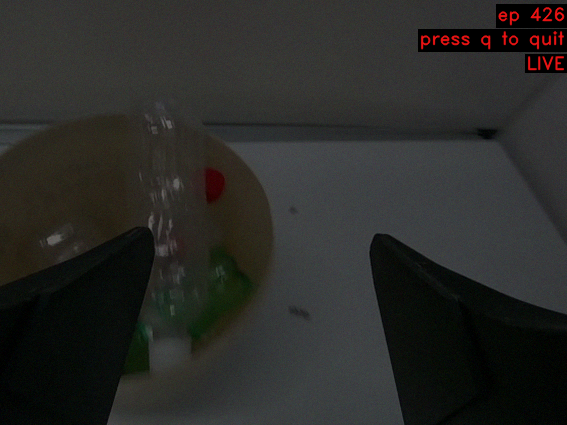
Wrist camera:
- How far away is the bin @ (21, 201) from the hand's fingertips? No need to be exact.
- 297 millimeters
